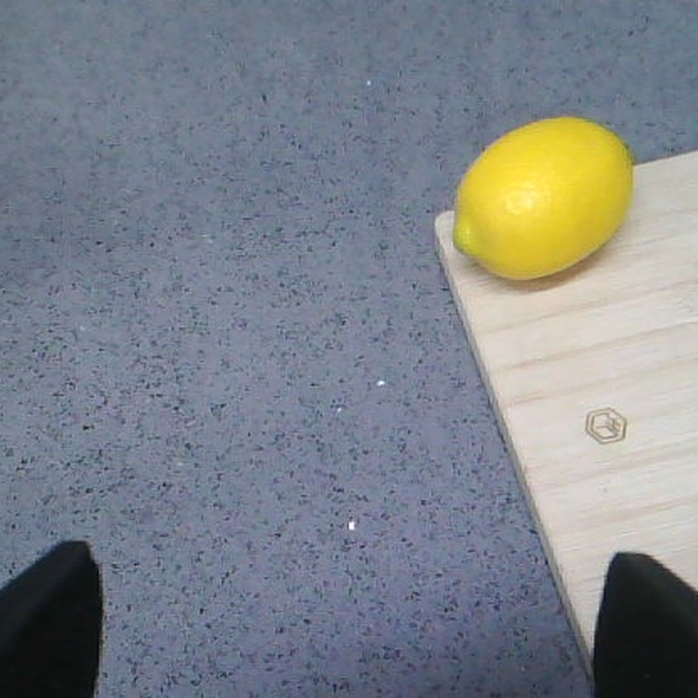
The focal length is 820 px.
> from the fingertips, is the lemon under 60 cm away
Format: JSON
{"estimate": true}
